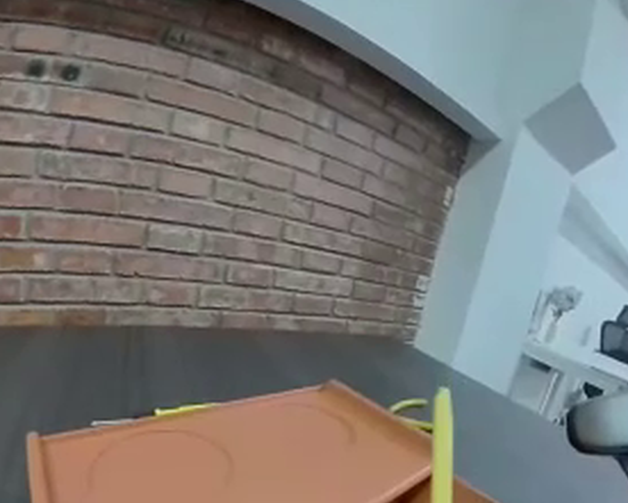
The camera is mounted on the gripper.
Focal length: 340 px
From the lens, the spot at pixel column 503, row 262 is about 40.3 inches away.
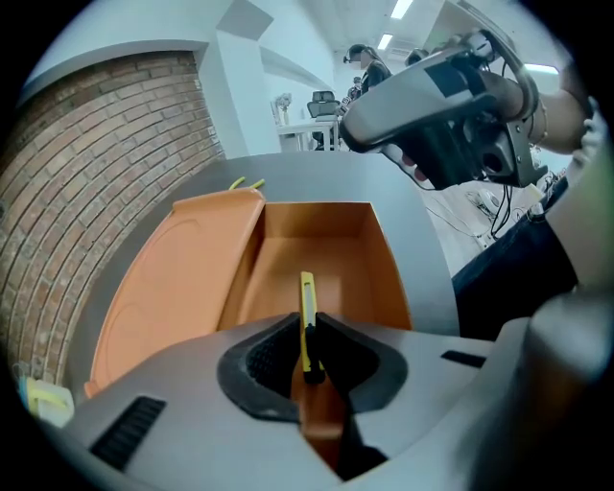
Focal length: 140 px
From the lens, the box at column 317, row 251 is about 6.8 inches away.
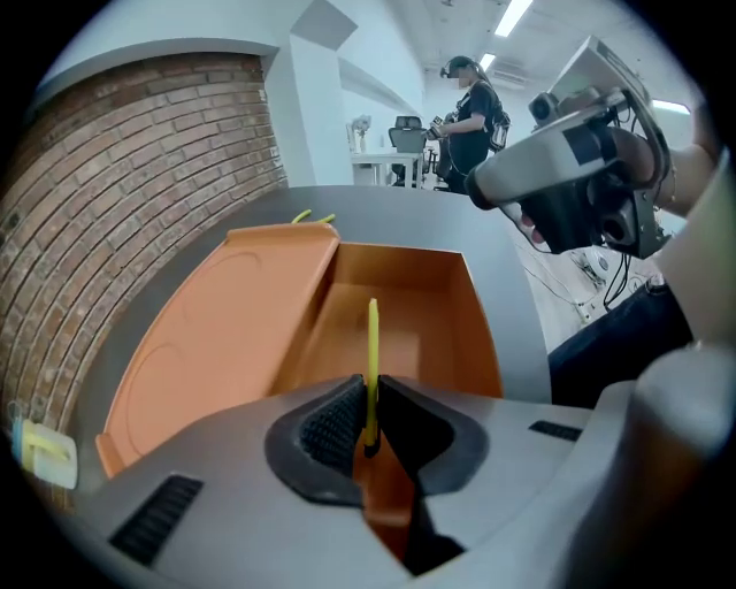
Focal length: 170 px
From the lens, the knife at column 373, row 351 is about 4.3 inches away.
